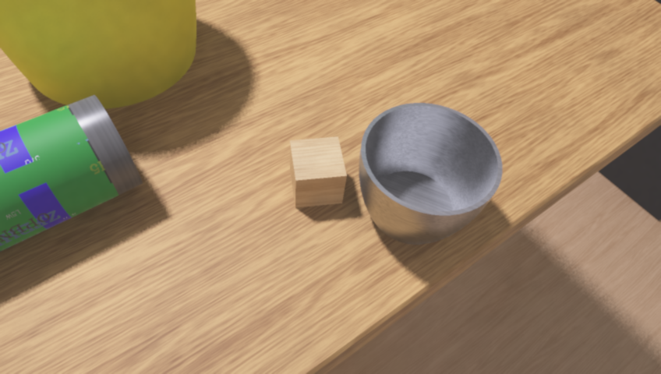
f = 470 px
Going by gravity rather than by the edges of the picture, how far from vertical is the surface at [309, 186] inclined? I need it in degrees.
0 degrees
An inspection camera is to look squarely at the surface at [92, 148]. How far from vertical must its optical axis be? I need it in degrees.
40 degrees
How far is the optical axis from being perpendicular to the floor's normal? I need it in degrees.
55 degrees
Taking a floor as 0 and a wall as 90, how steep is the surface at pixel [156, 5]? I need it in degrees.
88 degrees
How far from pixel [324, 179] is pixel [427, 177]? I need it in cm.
8 cm
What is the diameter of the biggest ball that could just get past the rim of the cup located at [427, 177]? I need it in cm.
7 cm
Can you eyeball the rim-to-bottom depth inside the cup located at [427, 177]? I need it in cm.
5 cm
